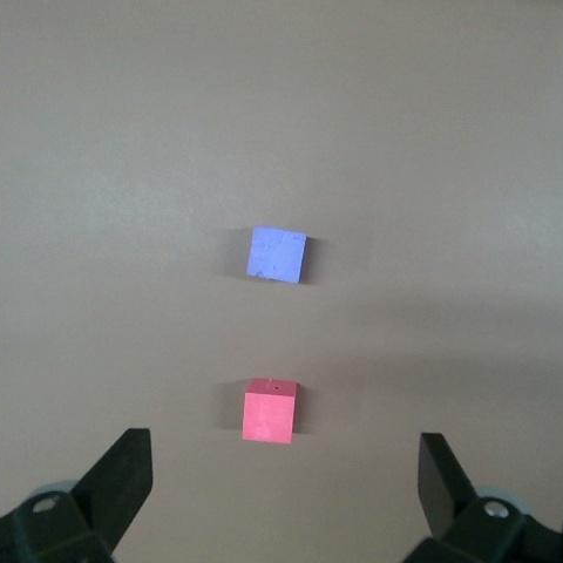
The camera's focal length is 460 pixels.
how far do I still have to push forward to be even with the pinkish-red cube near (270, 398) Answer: It's 14.6 inches.
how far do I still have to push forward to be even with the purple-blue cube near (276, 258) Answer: It's 14.7 inches.
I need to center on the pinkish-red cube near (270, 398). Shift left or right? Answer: Left, as far as I can tell.
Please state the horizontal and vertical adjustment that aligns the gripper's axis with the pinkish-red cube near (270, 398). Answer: It's 1.7 inches left and 4.1 inches down.
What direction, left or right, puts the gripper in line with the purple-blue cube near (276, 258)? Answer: The purple-blue cube near (276, 258)? left.
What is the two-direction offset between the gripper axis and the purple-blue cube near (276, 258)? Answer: Move 1.4 inches left and 2.5 inches up.
